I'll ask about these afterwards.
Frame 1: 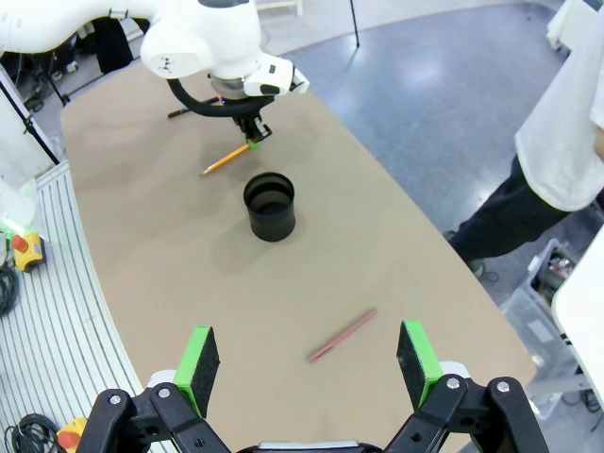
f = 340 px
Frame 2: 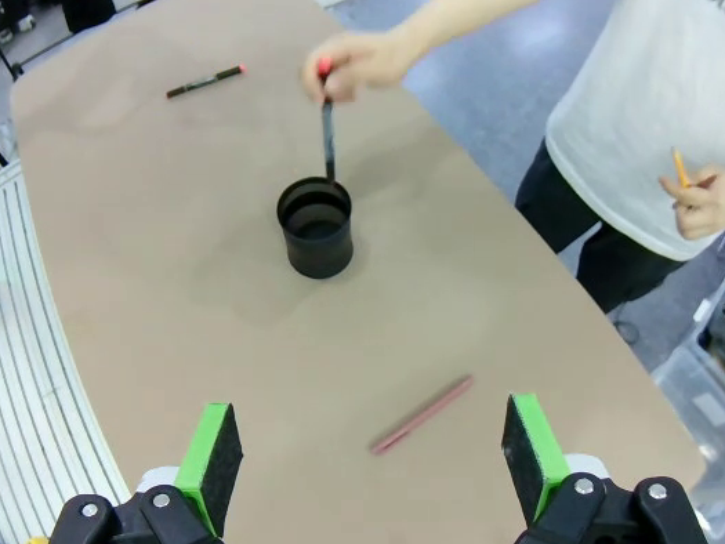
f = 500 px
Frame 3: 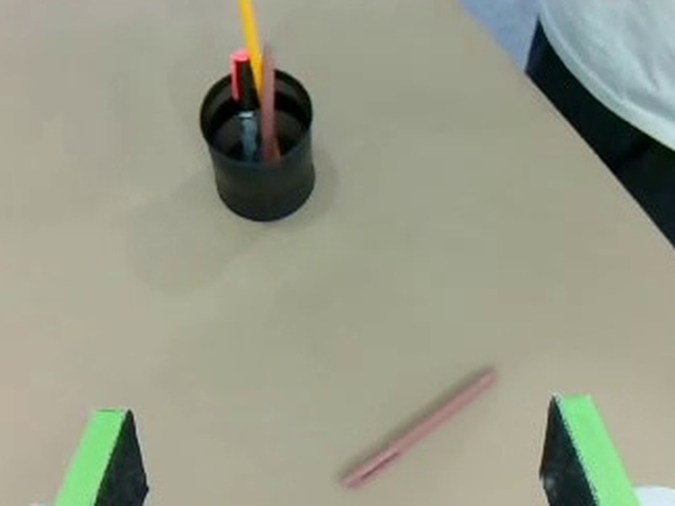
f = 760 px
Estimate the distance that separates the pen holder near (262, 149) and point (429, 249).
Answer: My estimate is 15.3 centimetres.
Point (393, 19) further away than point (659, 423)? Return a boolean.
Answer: true
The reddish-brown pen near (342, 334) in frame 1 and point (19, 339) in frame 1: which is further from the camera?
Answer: Point (19, 339) in frame 1, it's more distant.
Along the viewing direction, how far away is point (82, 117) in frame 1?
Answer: The camera is 75.9 centimetres from point (82, 117) in frame 1.
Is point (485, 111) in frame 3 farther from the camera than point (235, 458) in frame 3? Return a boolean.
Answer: true
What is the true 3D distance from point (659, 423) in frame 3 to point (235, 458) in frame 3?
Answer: My estimate is 32.5 centimetres.
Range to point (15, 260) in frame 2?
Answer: Around 76.8 centimetres.
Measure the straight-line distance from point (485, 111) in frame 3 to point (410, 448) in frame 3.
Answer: About 29.5 centimetres.
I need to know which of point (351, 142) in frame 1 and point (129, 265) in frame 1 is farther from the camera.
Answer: Point (351, 142) in frame 1 is more distant.
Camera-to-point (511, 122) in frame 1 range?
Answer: 202.7 centimetres or so.
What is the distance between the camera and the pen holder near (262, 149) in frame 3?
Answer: Its depth is about 57.9 centimetres.
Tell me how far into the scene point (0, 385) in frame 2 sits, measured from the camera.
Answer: Roughly 67.2 centimetres from the viewpoint.
